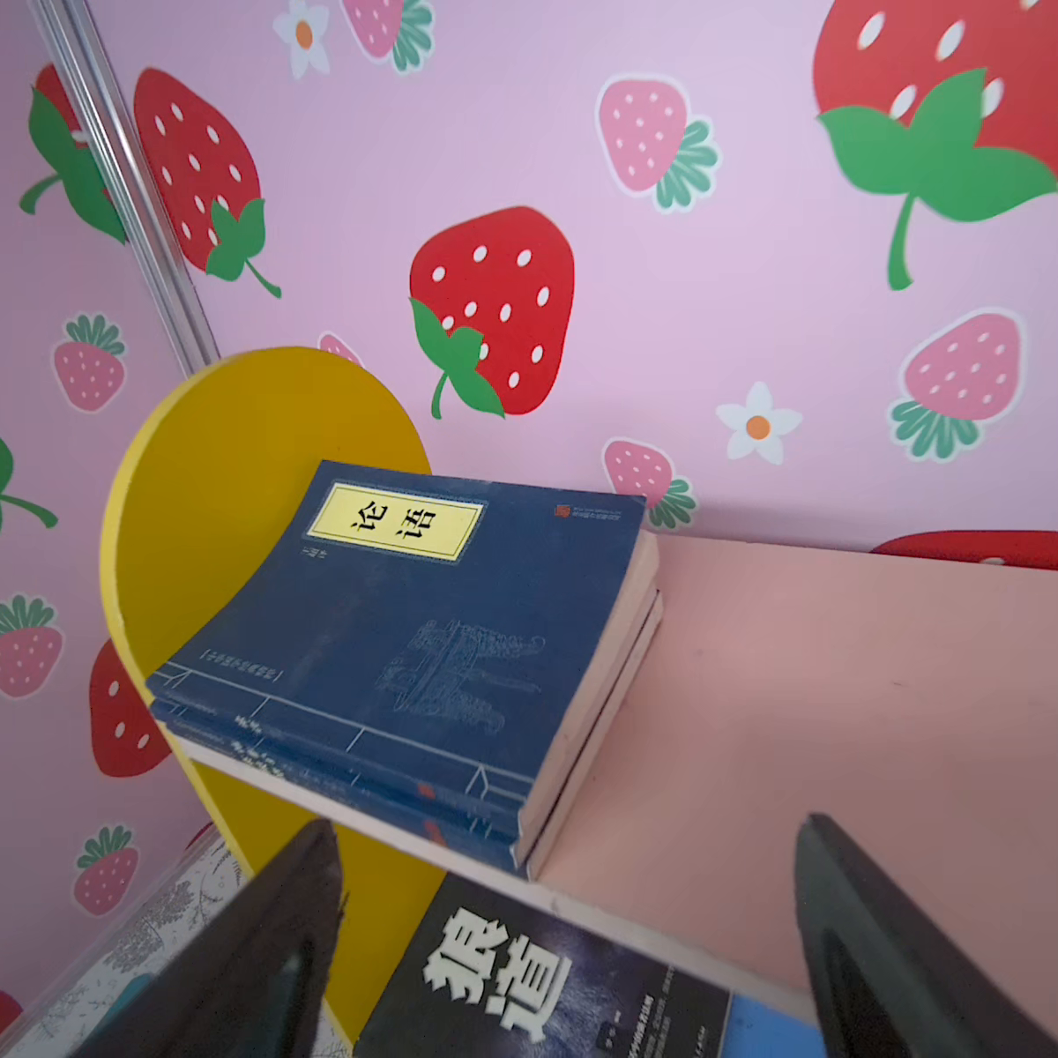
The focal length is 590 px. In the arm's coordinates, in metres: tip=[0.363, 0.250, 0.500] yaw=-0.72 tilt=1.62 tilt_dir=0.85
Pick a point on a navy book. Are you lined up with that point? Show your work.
Navy book: pixel (397, 651)
Where the gripper would land if lowered straight down: below the image
Gap right in the image ≈ -0.070 m
Gap up in the image ≈ 0.122 m
Image right, in the arm's axes = (cos(yaw), sin(yaw)) = (cos(-0.72), sin(-0.72)) = (0.752, -0.659)
Image up, in the arm's axes = (-sin(yaw), cos(yaw)) = (0.659, 0.752)
Move = gap right × image right + gap up × image up = -0.070 × (0.752, -0.659) + 0.122 × (0.659, 0.752) = (0.028, 0.138) m
Goal = tip + move = (0.363, 0.250) + (0.028, 0.138) = (0.391, 0.388) m
Distance to move = √(0.028² + 0.138²) = 0.141 m
Lined up (within 0.02 m)? 0.141 ≥ 0.02, so no
